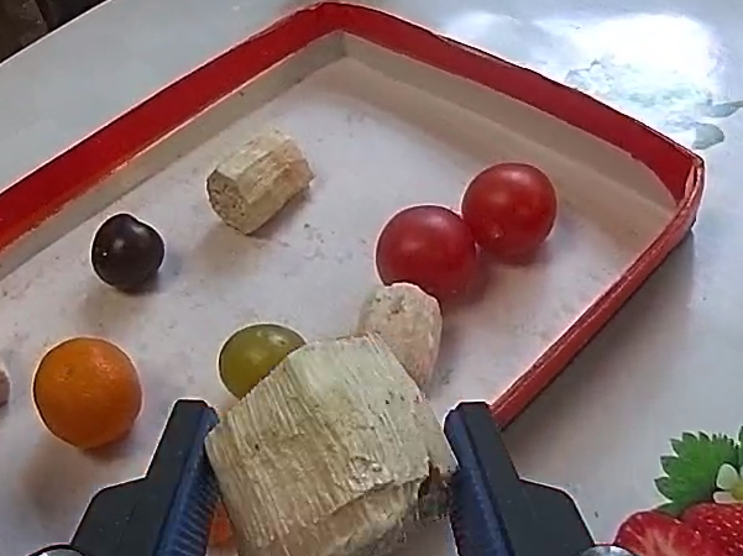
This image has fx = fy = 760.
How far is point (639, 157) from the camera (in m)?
0.25
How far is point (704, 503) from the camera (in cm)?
18.0
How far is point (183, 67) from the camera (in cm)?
39.5
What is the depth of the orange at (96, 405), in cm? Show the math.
True span: about 3.4 cm
Edge pixels: (57, 346), (119, 439)
Apparent span = sqrt((119 - 57)^2 + (439 - 346)^2) = 112 px
Distance from the camera = focal length * true span / apparent span = 760 * 3.4 / 112 = 23.1 cm
